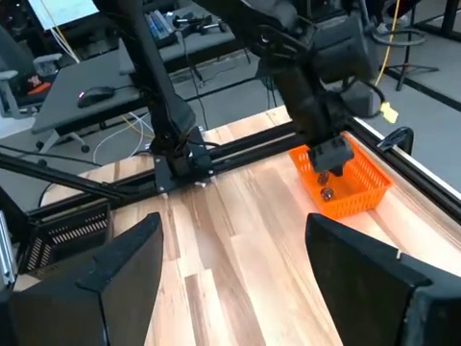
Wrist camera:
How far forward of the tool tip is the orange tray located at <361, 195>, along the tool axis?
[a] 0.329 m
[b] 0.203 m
[a] 0.329 m
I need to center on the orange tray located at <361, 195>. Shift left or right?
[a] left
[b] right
[b] right
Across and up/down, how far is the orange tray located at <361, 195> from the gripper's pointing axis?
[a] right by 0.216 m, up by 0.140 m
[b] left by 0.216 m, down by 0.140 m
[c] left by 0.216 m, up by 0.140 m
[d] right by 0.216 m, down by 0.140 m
[d] right by 0.216 m, down by 0.140 m
